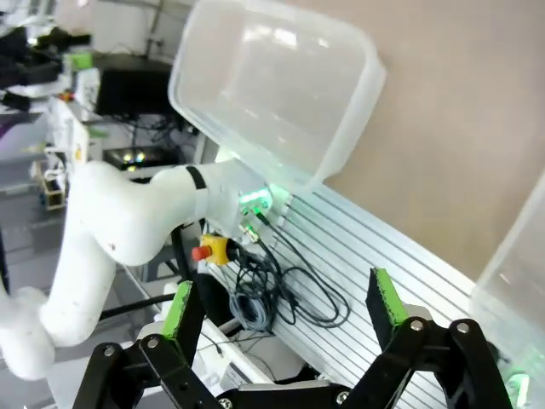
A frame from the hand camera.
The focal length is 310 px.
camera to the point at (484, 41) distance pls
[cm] About 26.4 cm
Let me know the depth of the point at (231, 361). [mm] About 752 mm
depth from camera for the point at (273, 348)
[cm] About 80.2 cm
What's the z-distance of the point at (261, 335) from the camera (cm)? About 80.8 cm
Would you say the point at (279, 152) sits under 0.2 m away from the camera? No
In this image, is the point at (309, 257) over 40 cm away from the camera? Yes
